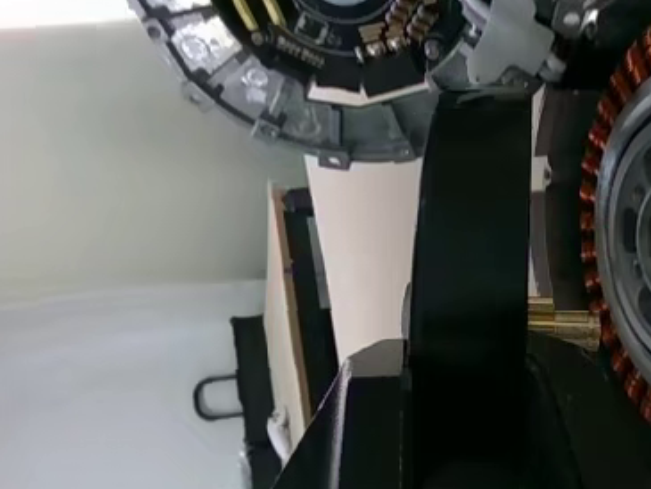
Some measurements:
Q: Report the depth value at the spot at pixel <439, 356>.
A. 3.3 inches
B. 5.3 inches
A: A. 3.3 inches
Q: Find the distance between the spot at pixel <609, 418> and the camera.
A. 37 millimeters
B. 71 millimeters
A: B. 71 millimeters
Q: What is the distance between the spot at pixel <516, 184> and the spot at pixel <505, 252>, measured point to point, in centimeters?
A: 1.0 centimeters
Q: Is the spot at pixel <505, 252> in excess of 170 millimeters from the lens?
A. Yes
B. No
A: B. No
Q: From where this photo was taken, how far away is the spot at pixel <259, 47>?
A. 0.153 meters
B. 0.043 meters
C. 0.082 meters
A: A. 0.153 meters
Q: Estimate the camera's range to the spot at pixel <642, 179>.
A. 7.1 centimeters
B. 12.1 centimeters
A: B. 12.1 centimeters
